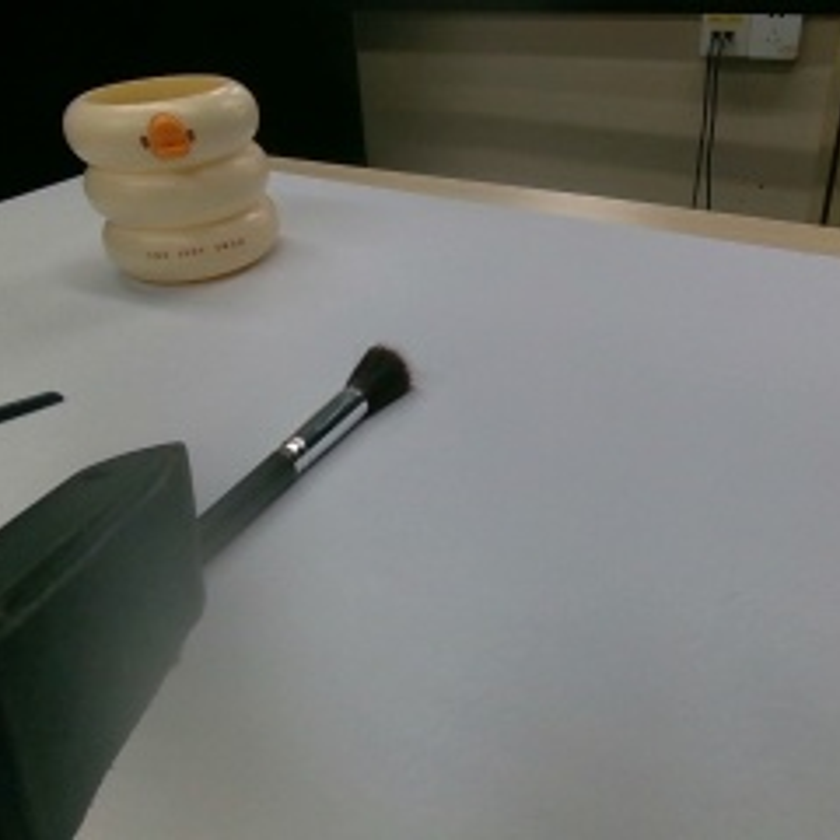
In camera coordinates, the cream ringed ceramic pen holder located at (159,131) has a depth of 15.1 inches.
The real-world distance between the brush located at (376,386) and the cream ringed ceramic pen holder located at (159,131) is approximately 7.7 inches.
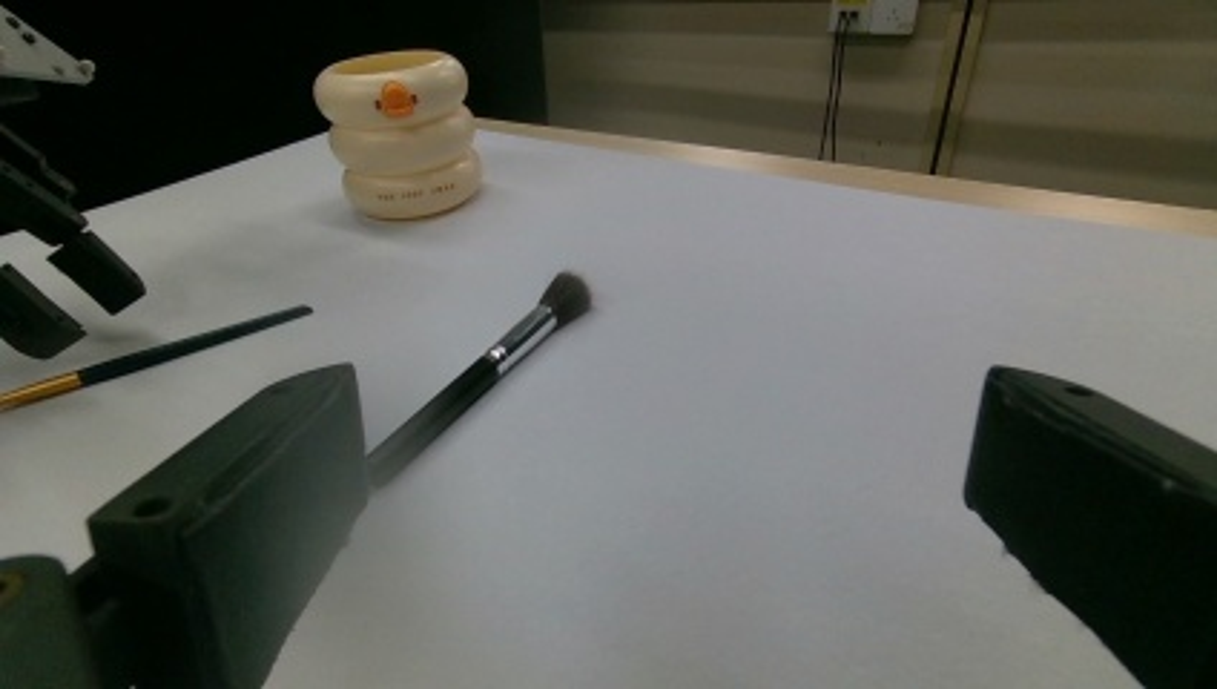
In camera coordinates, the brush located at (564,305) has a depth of 12.3 inches.
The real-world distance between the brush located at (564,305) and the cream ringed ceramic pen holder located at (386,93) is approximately 7.7 inches.
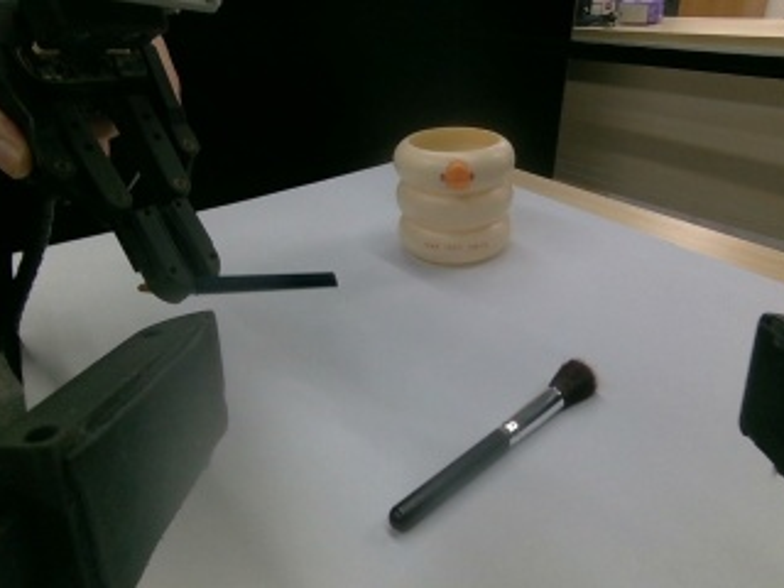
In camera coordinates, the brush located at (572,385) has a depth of 12.0 inches.
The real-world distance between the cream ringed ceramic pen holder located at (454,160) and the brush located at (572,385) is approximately 7.9 inches.
